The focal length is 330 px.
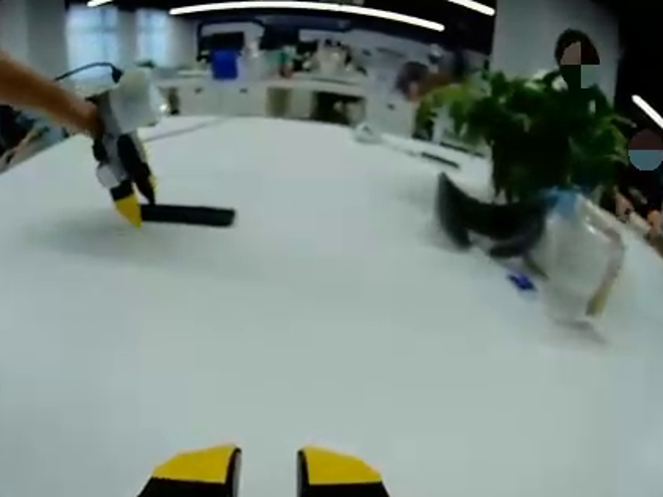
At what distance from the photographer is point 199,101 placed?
2.333 meters

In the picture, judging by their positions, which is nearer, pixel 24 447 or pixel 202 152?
pixel 24 447

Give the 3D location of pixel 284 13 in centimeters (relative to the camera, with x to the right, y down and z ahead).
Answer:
(-44.2, -323.2, 371.3)

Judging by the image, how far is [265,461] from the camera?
0.180 m

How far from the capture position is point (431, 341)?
298 millimetres

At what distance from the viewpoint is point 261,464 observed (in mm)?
177

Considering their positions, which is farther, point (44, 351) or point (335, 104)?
point (335, 104)

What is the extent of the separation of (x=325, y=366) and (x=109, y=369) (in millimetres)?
178

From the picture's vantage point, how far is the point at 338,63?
131.01 inches

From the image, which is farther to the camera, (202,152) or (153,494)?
(202,152)

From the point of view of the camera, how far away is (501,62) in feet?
8.192

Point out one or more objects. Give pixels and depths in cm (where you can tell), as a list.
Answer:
- potted plant [529,134]: 41.1 cm
- clear container [583,261]

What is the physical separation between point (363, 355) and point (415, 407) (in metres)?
0.064

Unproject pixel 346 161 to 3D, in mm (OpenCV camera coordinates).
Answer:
(37, -189, 713)

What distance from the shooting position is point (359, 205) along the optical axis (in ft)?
1.712

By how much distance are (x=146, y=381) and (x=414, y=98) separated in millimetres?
2728

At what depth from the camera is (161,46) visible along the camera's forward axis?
3.755m

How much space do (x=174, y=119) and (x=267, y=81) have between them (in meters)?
1.617
